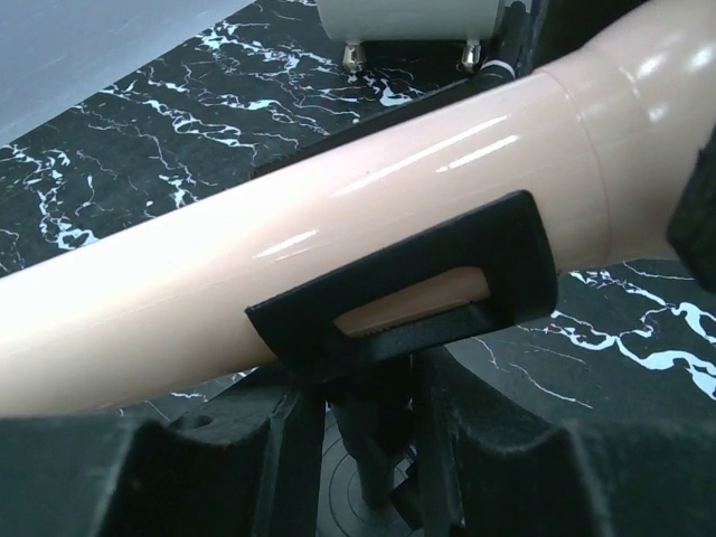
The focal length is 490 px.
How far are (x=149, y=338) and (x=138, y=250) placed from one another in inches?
0.57

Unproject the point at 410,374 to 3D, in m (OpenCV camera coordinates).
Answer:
(0.011, 0.021, 0.098)

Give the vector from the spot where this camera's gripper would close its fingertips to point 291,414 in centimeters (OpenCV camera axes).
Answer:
(-1.5, 0.5, -6.9)

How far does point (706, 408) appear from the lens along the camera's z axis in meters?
0.277

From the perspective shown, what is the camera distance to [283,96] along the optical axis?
0.509 m

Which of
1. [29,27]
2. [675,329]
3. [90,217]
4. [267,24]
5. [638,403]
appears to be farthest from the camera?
[267,24]

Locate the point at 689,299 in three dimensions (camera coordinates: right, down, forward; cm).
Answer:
(23.0, 2.1, 32.3)

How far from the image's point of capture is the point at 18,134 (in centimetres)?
50.1

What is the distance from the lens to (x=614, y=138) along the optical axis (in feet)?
0.221

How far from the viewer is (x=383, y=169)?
73 mm

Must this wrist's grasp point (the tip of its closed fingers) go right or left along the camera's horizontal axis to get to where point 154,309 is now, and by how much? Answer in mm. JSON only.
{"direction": "left", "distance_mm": 35}

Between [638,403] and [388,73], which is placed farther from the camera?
[388,73]

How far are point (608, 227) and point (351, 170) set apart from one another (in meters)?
0.040

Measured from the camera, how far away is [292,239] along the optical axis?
0.074 meters

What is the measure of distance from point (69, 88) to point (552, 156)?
604 mm

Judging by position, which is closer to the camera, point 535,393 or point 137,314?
point 137,314

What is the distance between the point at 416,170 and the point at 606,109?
0.028 meters

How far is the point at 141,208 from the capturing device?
422 mm

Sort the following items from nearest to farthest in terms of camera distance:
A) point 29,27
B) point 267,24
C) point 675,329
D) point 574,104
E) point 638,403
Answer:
point 574,104 → point 638,403 → point 675,329 → point 29,27 → point 267,24

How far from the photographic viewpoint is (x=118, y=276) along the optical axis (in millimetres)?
78

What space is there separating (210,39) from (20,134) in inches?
9.30

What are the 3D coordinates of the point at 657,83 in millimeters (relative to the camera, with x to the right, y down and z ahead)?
(44, -27, 68)

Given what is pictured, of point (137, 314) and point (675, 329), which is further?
point (675, 329)

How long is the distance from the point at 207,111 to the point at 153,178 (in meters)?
0.104

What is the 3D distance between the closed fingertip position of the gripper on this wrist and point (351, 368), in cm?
6.6

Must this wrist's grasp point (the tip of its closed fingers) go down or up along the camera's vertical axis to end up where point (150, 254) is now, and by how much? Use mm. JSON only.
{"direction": "up", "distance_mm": 21}

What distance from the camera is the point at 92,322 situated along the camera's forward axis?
7.8 cm
